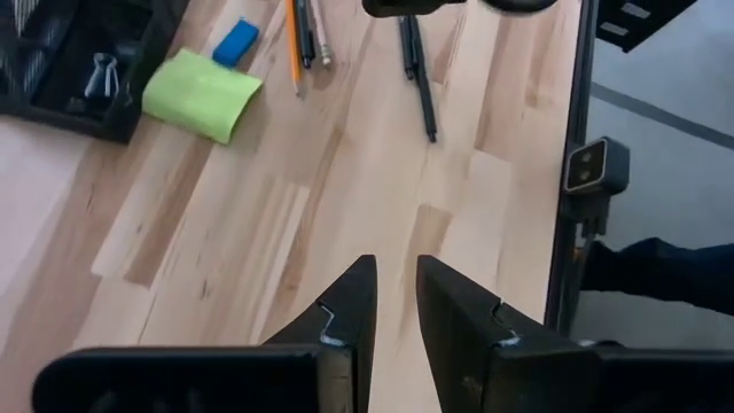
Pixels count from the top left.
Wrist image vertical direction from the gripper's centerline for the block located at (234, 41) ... up
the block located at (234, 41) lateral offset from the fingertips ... left by 0.132 m
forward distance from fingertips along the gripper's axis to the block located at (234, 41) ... 0.265 m
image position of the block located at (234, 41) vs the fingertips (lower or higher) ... higher
